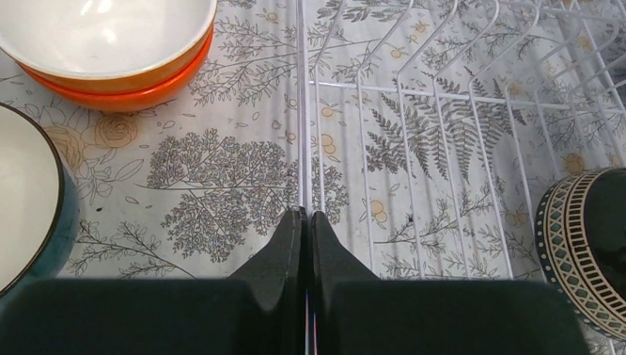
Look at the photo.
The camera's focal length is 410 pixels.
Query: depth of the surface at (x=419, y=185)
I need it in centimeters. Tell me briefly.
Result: Depth: 29.4 cm.
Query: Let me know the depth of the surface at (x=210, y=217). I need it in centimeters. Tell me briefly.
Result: Somewhere near 25.6 cm.
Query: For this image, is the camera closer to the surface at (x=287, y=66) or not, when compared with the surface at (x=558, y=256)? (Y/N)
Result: N
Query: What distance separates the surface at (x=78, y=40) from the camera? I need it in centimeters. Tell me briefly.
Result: Close to 24.6 cm.
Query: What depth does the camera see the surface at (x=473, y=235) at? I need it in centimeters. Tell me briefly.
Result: It's 28.7 cm away.
